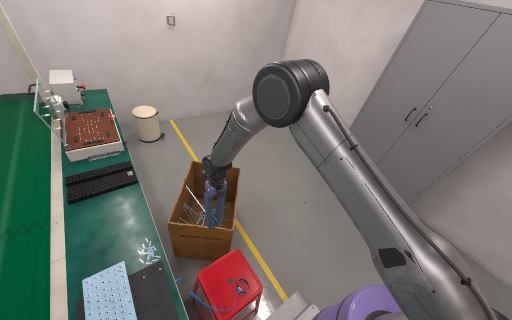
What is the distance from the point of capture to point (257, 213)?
190.7 cm

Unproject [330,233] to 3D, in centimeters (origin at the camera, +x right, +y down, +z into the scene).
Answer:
(72.0, 71.0, 189.0)

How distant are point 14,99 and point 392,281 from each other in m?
2.25

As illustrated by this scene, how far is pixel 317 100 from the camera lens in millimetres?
344

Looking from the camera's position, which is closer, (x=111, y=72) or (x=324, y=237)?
(x=324, y=237)

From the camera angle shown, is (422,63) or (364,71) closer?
(422,63)

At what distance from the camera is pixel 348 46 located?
2364mm

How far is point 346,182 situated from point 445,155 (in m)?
1.84

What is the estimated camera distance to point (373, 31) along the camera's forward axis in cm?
211.8

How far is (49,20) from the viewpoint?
1618mm

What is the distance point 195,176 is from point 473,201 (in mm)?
2592

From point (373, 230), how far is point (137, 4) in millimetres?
2573

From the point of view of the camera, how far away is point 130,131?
2455mm

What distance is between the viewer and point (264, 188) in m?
2.16

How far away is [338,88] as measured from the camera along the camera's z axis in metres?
2.61

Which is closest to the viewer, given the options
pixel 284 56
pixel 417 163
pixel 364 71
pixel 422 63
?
pixel 422 63

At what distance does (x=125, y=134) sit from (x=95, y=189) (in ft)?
5.71

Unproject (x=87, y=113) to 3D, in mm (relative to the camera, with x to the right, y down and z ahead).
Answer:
(-1080, -298, 1254)

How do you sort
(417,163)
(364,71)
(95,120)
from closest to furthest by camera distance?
(95,120) → (417,163) → (364,71)

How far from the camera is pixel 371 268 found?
1.71 meters

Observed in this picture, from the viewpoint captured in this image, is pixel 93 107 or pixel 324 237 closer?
pixel 93 107

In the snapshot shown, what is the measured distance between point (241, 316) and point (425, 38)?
240.5 cm

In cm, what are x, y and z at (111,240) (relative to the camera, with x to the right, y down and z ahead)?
(-59.7, 33.2, 80.8)
